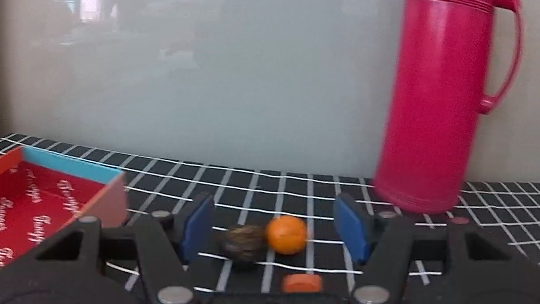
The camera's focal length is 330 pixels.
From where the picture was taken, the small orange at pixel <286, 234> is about 11.8 in away.
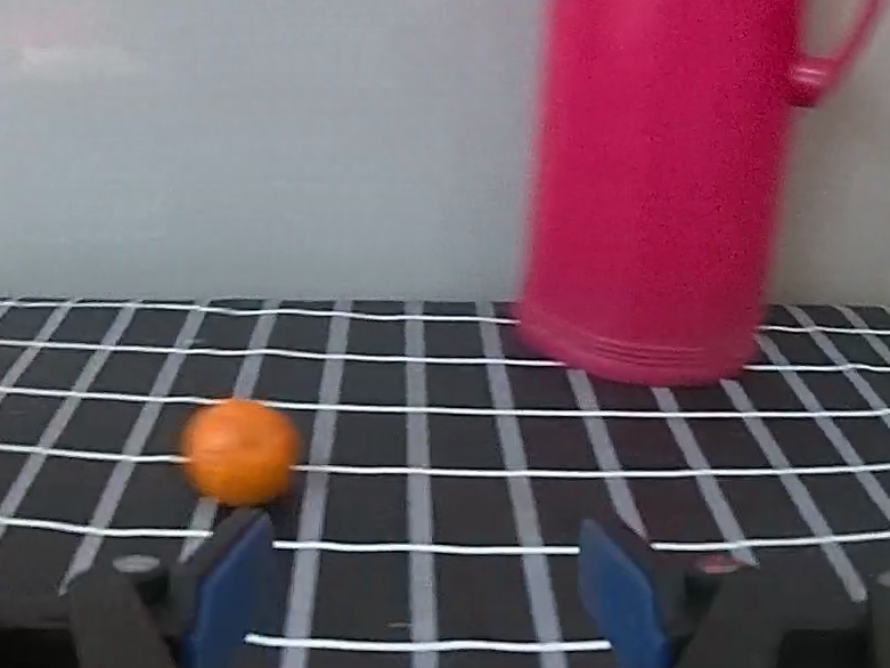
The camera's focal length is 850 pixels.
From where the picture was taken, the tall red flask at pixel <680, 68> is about 13.6 in away.
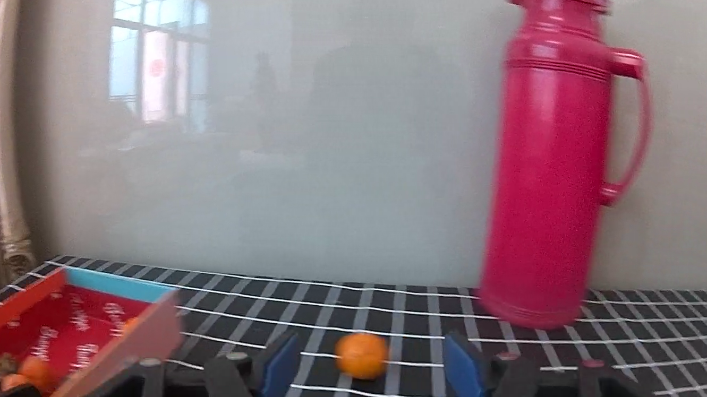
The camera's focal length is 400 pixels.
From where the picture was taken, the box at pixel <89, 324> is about 13.3 in away.
